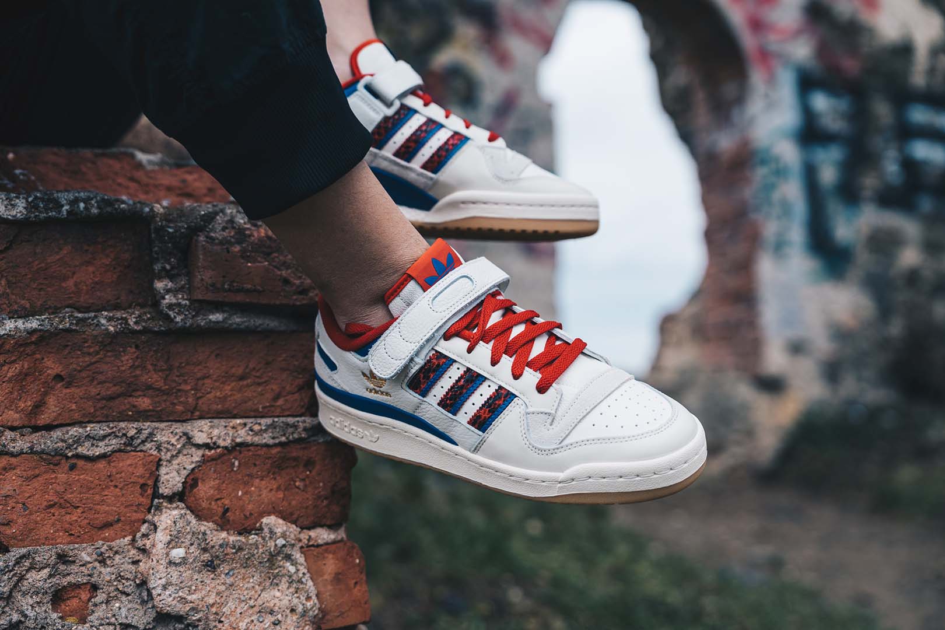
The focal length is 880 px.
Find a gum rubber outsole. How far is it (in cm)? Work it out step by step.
Location: (384, 430)
Edges: (321, 424), (681, 489)
Apparent size = √((681 − 321)² + (489 − 424)²) = 366 px
Real size ≈ 27.5 cm
Depth = focal length × real size ÷ apparent size = 880 × 27.5 ÷ 366 = 66.1 cm
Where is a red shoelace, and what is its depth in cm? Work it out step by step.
Location: (519, 342)
Edges: (464, 315), (571, 363)
Apparent size = √((571 − 464)² + (363 − 315)²) = 117 px
Real size ≈ 8.8 cm
Depth = focal length × real size ÷ apparent size = 880 × 8.8 ÷ 117 = 66.2 cm
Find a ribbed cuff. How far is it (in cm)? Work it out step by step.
Location: (282, 137)
Edges: (213, 175), (346, 99)
Apparent size = √((346 − 213)² + (175 − 99)²) = 153 px
Real size ≈ 9.4 cm
Depth = focal length × real size ÷ apparent size = 880 × 9.4 ÷ 153 = 54.1 cm
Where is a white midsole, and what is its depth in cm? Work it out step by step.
Location: (497, 471)
Edges: (321, 423), (696, 471)
Apparent size = √((696 − 321)² + (471 − 423)²) = 378 px
Real size ≈ 27.7 cm
Depth = focal length × real size ÷ apparent size = 880 × 27.7 ÷ 378 = 64.5 cm
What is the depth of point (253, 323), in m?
0.678
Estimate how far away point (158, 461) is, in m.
0.636
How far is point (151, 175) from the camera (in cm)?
74.3
